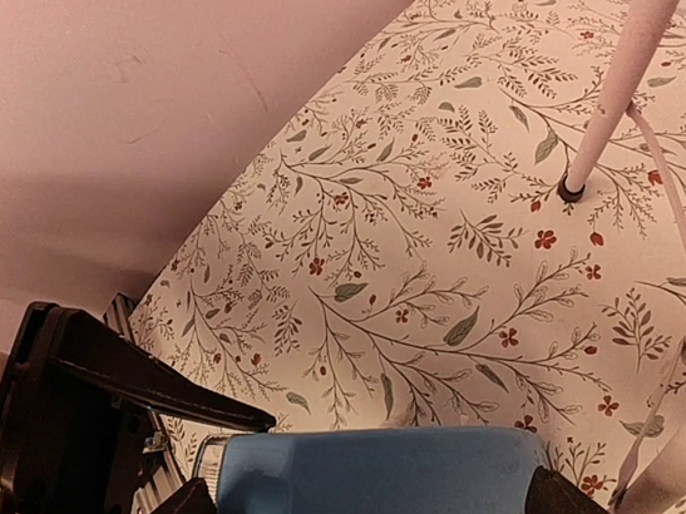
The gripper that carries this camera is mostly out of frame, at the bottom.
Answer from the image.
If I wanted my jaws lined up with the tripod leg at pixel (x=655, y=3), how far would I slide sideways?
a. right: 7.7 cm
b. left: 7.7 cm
a
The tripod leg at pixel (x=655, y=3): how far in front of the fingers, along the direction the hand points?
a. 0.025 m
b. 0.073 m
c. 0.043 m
c
